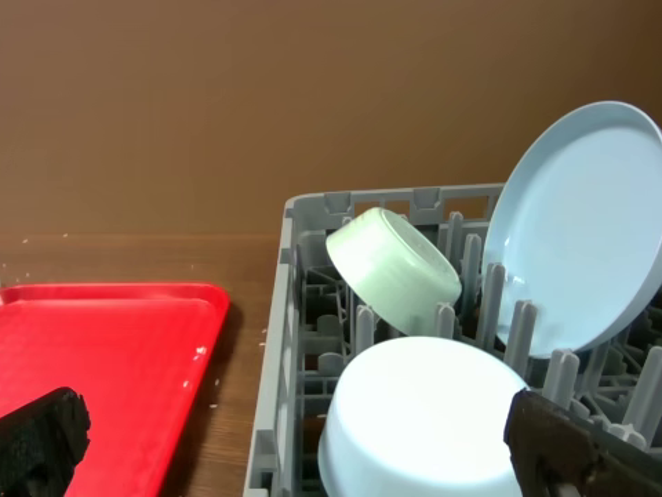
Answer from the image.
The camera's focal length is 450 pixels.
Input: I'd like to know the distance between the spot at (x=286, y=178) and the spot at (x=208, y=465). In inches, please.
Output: 15.6 inches.
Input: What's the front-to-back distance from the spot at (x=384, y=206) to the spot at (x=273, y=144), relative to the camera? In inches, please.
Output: 4.0 inches.
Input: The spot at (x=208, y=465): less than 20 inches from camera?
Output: Yes.
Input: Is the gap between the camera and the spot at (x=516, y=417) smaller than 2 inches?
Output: No.
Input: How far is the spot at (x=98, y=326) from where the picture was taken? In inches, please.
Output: 17.3 inches.
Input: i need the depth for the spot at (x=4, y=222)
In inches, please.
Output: 26.4 inches.
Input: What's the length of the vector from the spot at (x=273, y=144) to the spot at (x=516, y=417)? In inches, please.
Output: 21.1 inches.
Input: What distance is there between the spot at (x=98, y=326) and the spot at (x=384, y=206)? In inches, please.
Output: 12.7 inches.
